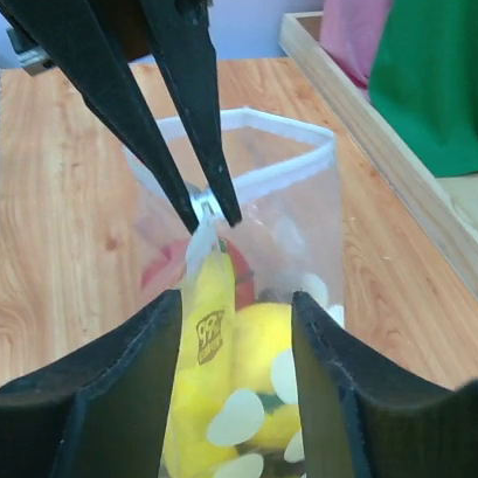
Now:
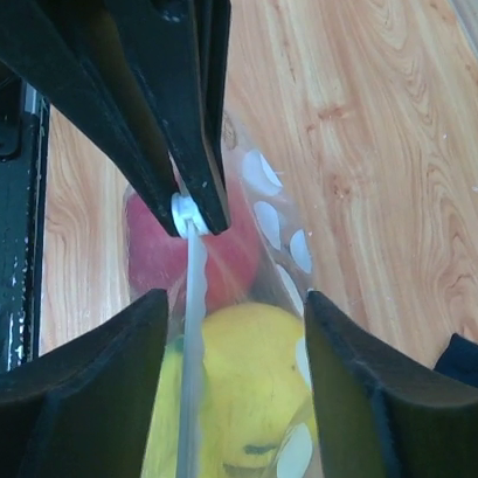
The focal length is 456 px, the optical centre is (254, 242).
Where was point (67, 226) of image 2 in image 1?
[13, 327]
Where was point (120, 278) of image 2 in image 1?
hidden
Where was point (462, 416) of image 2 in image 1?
on the gripper
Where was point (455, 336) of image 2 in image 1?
hidden
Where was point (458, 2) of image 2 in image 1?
[344, 118]
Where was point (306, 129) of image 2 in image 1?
hidden
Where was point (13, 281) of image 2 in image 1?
out of view
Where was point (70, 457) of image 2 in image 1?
on the gripper
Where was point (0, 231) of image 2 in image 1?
out of view
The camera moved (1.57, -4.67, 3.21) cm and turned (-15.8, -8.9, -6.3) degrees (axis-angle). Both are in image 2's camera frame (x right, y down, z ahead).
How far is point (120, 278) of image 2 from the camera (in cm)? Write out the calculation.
Same point in image 1: hidden, so can't triangulate
Depth ≈ 39.0 cm
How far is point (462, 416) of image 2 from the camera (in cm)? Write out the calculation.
Same point in image 1: it moves with the camera, so can't triangulate
Depth ≈ 4.3 cm
